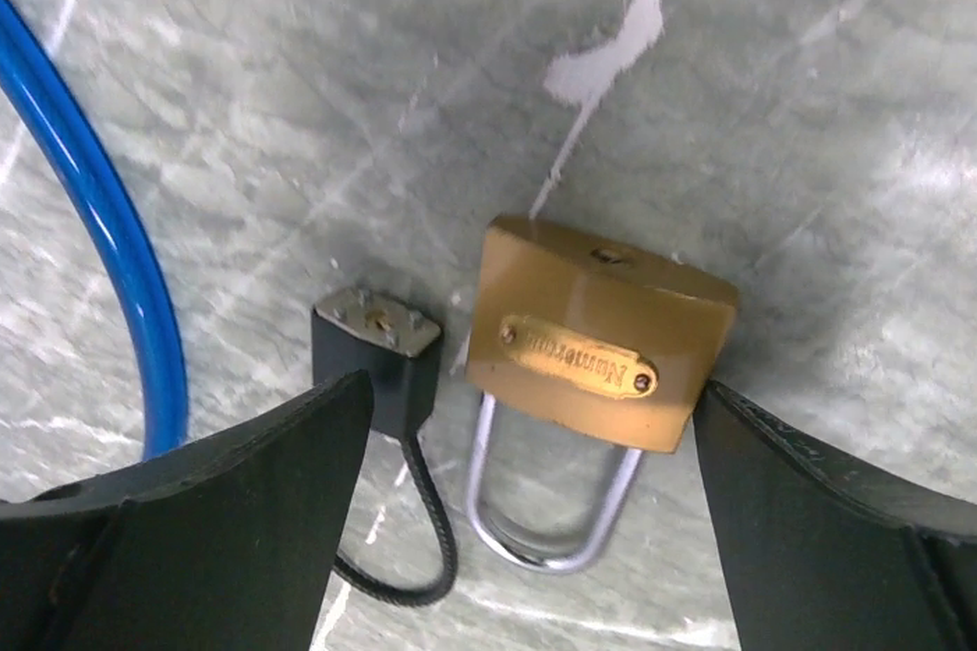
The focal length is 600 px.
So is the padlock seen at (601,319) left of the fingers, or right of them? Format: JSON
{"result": "right"}
